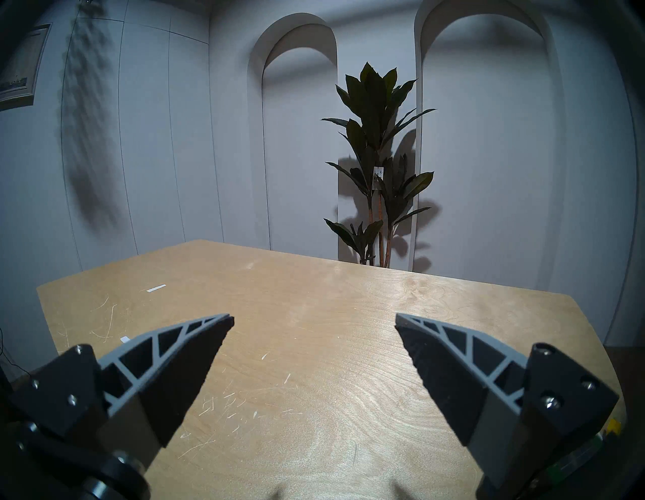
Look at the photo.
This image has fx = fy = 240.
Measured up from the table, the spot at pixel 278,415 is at 0.0cm.
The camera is 22.4cm above the table.
